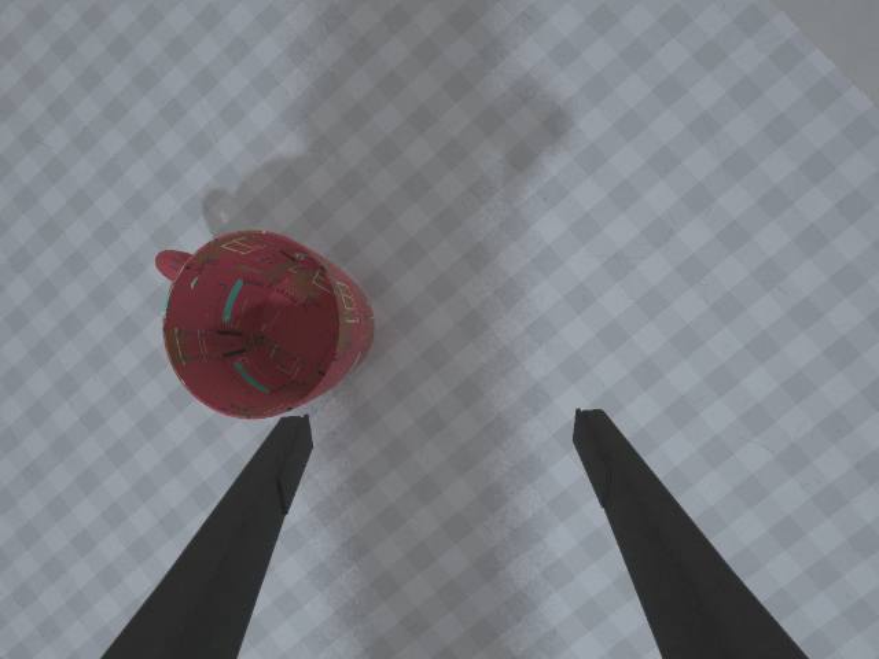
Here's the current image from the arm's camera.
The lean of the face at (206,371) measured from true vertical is 3°.
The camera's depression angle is 84°.
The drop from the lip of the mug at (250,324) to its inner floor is 69 mm.
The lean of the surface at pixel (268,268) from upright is 6°.
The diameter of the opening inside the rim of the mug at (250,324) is 74 mm.
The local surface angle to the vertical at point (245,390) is 4°.
